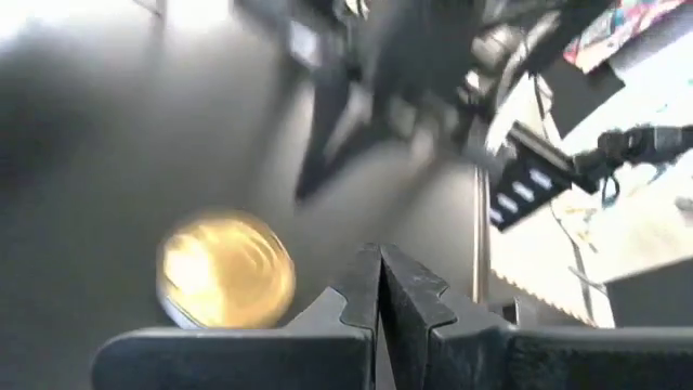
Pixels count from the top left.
to point at the gold-lidded can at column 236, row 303 how must the gripper move in left right and up down
[cm]
left by 9.2 centimetres, down by 10.4 centimetres
What is the projected distance from the fingertips to the gold-lidded can along the approach direction in cm?
11.6 centimetres
